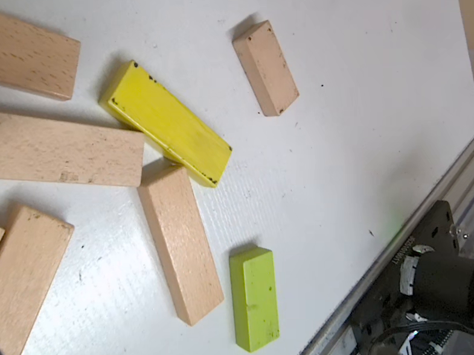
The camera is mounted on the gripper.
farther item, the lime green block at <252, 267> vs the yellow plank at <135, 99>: The lime green block
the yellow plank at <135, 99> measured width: 2.7 centimeters
